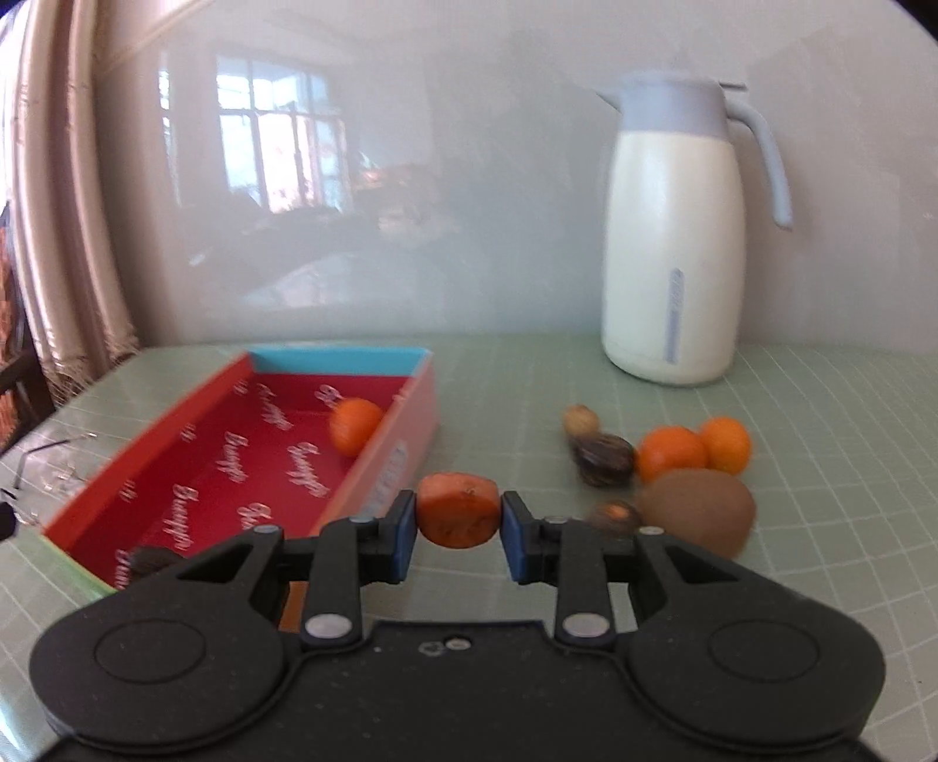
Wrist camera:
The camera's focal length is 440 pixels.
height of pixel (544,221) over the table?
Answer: about 11.6 cm
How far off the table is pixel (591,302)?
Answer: about 2.9 cm
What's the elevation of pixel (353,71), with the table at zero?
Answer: about 31.4 cm
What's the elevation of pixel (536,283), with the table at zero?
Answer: about 4.8 cm
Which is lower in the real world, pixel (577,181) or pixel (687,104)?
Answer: pixel (577,181)
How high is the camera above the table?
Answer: about 17.5 cm
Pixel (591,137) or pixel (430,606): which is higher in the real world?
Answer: pixel (591,137)
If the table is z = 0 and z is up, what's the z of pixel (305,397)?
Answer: about 1.6 cm
